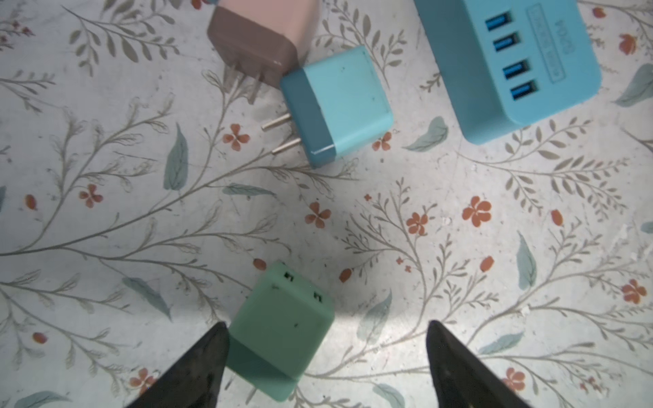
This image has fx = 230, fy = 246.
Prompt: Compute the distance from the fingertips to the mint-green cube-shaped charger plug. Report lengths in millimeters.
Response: 24 mm

